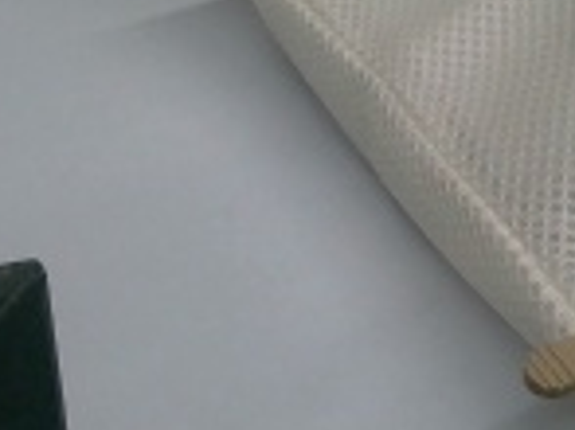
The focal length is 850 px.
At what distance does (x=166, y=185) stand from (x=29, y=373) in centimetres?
19.7

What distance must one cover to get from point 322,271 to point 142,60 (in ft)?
0.463

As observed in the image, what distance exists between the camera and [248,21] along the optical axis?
0.363 meters

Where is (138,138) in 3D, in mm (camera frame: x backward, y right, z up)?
(-304, -50, 26)

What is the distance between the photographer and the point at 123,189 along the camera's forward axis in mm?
284

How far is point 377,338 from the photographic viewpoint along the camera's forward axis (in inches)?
8.85

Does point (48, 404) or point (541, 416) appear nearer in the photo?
point (48, 404)

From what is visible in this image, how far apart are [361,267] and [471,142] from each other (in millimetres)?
51

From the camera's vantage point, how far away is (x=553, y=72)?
0.722ft

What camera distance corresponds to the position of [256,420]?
21.1cm

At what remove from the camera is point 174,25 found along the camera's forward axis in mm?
365

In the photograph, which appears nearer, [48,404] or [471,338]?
[48,404]

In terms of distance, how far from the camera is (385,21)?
0.253 metres

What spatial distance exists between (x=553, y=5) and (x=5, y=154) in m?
0.188

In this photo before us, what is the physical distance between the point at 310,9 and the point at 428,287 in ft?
0.289

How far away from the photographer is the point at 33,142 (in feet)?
1.011

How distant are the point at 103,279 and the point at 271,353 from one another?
0.192 ft

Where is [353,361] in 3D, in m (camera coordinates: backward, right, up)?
(-0.220, 0.018, -0.038)

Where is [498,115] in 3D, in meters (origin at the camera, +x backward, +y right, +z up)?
(-0.220, 0.056, 0.026)

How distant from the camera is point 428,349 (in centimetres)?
22.0
